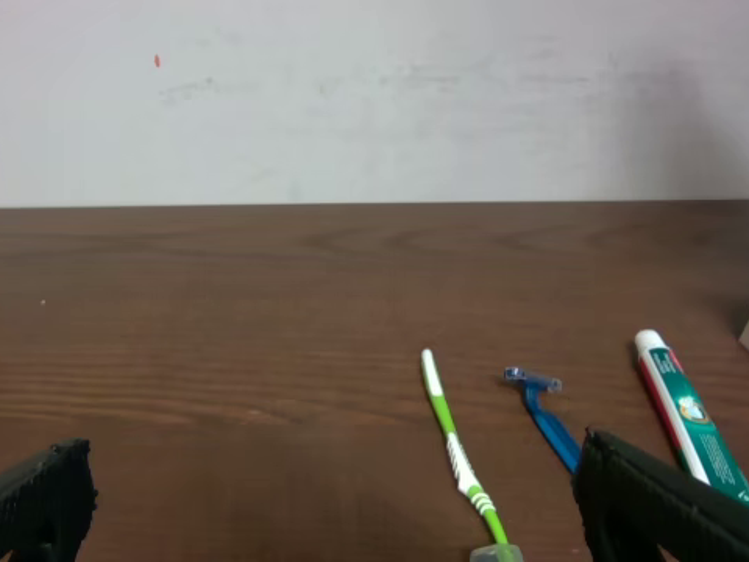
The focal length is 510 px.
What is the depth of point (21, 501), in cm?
7.4
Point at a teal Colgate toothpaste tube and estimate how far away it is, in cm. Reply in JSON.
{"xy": [702, 451], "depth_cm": 27.5}
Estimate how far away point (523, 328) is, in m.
0.40
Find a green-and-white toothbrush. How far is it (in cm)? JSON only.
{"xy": [456, 455], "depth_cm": 28.7}
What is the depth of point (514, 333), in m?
0.39
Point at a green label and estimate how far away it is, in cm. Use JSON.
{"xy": [727, 478], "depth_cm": 26.3}
